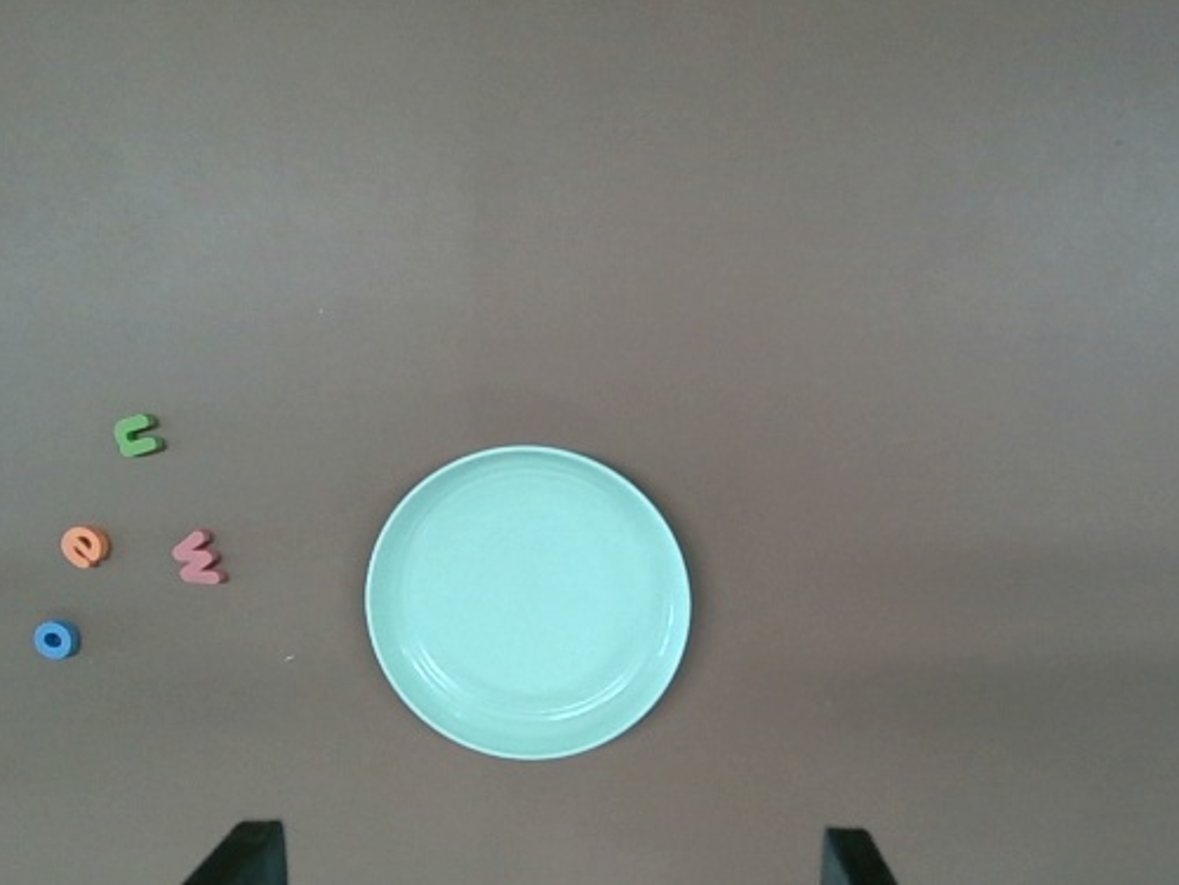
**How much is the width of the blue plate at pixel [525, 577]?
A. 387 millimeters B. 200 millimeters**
B

